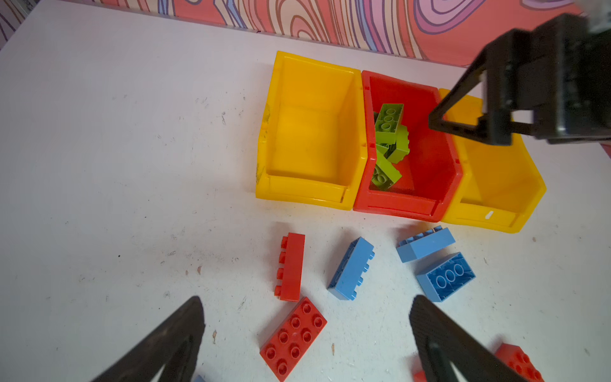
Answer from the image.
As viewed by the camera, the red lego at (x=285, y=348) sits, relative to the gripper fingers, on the left.
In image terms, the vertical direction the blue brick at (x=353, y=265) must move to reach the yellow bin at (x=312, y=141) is up.
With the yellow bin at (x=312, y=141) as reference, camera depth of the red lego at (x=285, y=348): closer.
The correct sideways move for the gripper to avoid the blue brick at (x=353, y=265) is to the left.
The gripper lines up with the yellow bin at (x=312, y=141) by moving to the right.
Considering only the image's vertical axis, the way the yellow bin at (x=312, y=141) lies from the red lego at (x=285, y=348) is up.
